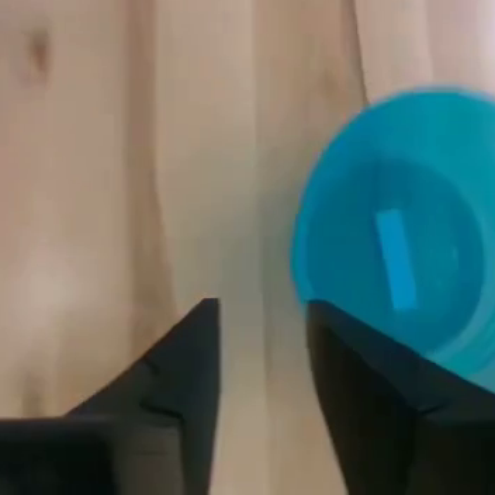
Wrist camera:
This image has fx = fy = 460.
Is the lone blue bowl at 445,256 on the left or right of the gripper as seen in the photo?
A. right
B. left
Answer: A
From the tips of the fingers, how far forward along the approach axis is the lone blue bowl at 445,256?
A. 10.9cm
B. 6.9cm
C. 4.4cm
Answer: A
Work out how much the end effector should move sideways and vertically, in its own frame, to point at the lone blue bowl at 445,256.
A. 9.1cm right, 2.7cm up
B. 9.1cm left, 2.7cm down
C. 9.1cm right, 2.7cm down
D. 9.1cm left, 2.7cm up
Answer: C
